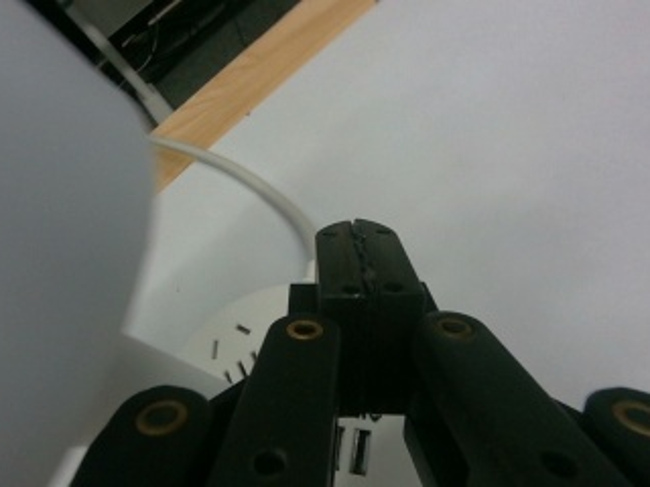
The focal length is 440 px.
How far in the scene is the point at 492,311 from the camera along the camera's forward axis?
0.568ft

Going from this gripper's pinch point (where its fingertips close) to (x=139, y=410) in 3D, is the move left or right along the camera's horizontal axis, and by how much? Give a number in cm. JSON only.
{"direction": "left", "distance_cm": 3.0}

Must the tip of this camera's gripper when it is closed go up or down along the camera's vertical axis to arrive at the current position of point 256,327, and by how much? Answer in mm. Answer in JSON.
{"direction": "down", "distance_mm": 25}

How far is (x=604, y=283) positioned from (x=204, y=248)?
0.620 ft

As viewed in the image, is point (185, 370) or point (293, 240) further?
point (293, 240)

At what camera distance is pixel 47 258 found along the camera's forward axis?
1.57 inches

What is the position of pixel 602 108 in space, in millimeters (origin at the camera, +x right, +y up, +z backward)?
(123, 60, -199)

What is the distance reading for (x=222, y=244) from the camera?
241mm

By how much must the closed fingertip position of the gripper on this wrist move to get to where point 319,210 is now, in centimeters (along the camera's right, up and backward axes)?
(-0.9, 2.5, -11.5)

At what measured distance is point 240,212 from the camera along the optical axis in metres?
0.248

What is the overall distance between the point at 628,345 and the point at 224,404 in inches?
5.79

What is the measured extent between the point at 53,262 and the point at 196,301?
0.195 m

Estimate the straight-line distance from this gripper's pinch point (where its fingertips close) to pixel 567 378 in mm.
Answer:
95

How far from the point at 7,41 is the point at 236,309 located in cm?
14.5

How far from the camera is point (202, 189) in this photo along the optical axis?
27.0 cm

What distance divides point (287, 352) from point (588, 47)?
0.232 m

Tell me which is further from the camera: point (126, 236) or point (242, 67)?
point (242, 67)

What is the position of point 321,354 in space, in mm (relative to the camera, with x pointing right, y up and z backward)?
(-1, -16, -65)

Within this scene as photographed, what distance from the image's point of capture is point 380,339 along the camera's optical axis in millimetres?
79

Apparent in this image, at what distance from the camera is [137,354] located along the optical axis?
0.252 feet

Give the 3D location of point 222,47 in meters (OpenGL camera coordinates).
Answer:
(-0.383, 0.729, -1.622)

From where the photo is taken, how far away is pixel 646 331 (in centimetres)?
15.2

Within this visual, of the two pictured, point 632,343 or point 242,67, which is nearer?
point 632,343

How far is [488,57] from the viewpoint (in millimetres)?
238

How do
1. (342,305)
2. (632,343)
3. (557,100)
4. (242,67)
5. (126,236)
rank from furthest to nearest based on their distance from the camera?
(242,67)
(557,100)
(632,343)
(342,305)
(126,236)

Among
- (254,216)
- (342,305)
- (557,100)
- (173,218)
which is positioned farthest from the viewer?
(173,218)

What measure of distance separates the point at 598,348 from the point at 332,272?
0.120m
